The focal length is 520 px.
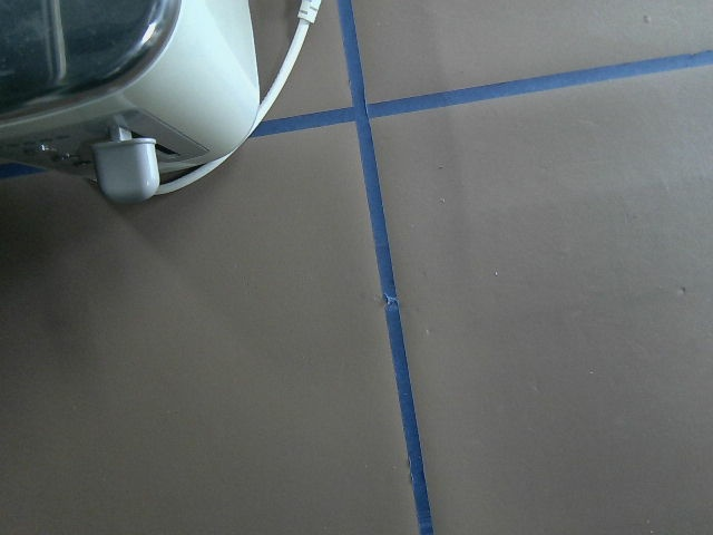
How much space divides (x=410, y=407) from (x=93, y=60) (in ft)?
0.944

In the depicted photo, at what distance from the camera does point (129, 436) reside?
1.223ft

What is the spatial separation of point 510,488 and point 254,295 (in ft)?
0.759

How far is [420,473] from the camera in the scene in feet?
1.229

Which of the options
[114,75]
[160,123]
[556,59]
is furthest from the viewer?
[556,59]

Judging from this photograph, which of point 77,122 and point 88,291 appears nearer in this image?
point 77,122

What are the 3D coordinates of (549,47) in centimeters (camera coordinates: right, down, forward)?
(13.4, -15.5, 35.9)

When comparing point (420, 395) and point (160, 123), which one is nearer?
point (160, 123)

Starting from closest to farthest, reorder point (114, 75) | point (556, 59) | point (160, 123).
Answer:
point (114, 75)
point (160, 123)
point (556, 59)

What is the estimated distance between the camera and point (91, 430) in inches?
14.67

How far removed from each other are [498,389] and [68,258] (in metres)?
0.320

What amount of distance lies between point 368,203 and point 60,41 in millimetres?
217

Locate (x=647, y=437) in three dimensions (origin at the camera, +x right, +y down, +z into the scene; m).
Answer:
(0.210, 0.121, 0.373)

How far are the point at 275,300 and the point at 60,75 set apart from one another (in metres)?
0.210

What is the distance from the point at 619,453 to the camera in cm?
37.4

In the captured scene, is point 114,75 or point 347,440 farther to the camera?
point 347,440

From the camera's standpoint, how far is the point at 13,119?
0.627 feet

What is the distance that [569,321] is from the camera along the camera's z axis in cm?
36.9

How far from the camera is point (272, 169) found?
36.3 cm

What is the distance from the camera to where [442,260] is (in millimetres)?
367

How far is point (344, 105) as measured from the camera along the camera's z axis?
14.23 inches

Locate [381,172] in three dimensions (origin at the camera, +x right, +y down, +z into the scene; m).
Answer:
(0.017, -0.069, 0.363)

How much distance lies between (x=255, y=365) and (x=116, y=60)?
23.4 centimetres
